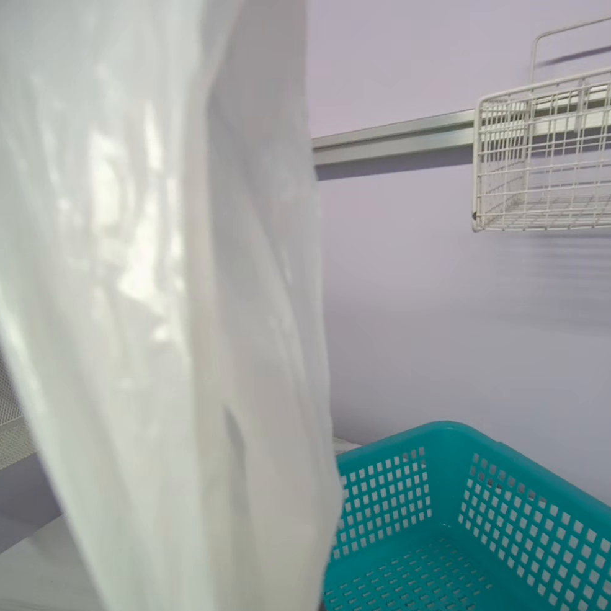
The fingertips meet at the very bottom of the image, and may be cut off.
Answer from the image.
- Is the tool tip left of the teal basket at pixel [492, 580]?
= Yes.
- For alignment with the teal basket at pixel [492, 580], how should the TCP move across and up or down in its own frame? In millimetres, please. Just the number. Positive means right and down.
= [201, 268]
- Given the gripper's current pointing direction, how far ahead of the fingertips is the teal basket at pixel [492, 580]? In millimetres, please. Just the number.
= 204
